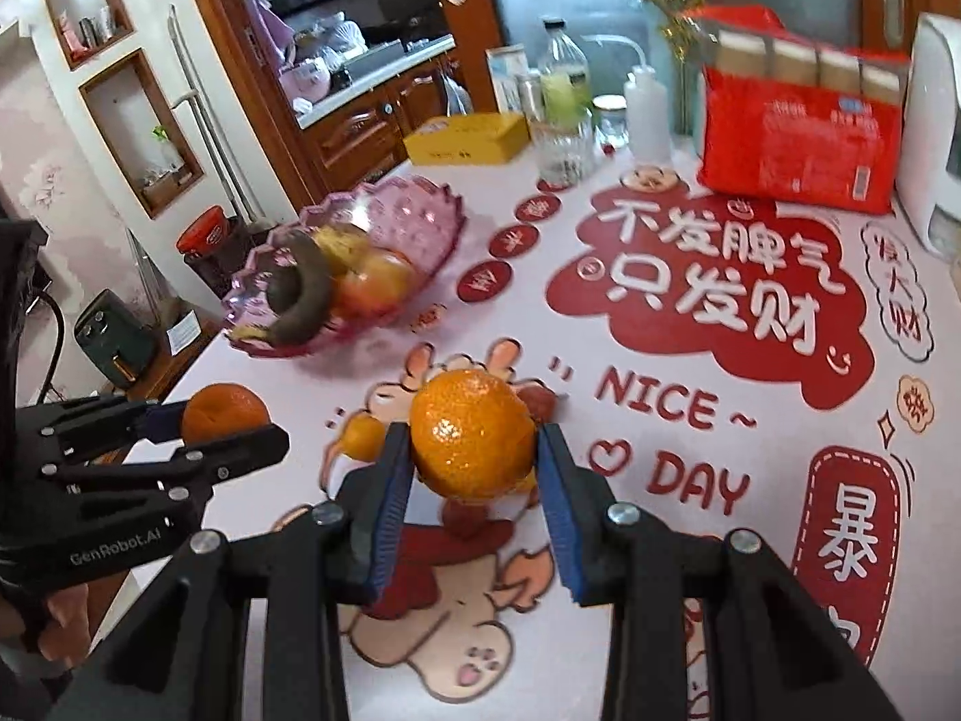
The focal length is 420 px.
- width (the orange seen at (474, 435)) (metres): 0.035
- the orange seen at (474, 435)/the pink plastic fruit bowl farther from lens: pink plastic fruit bowl
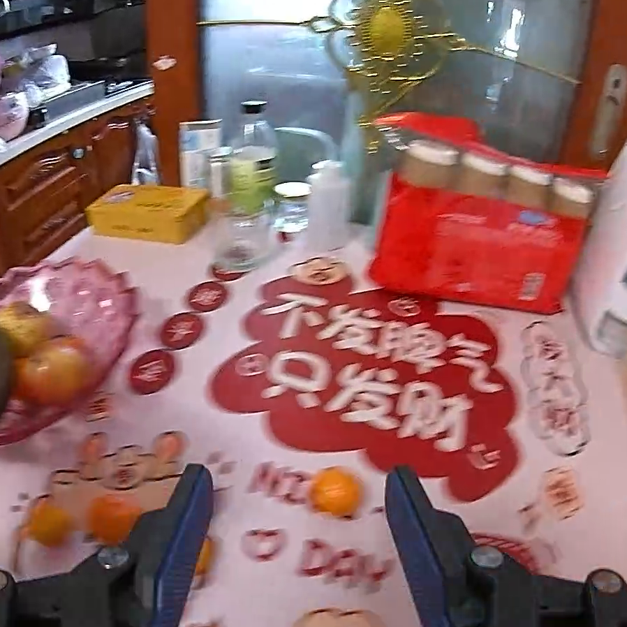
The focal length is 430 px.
- the orange seen at (337, 491)/the yellow box seen at (131, 211) farther from lens: yellow box
